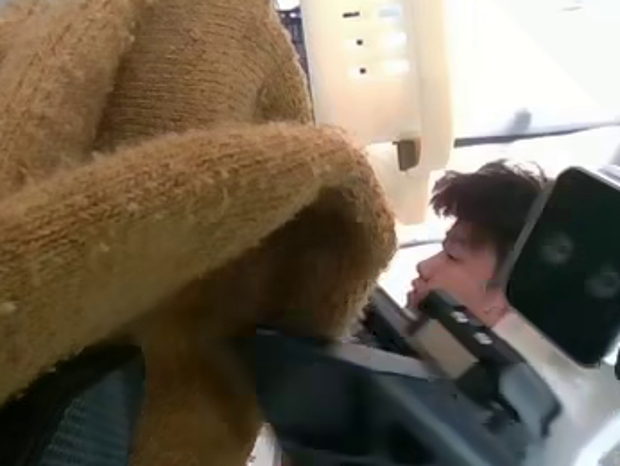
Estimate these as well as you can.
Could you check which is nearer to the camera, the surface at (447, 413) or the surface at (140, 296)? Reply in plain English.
In this photo, of the surface at (447, 413) and the surface at (140, 296), the one closer to the camera is the surface at (140, 296).

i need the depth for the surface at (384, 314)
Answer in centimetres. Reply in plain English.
In camera coordinates, the surface at (384, 314) has a depth of 17.1 cm.

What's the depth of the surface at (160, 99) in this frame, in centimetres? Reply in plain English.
Along the camera's viewing axis, the surface at (160, 99) is 9.9 cm out.

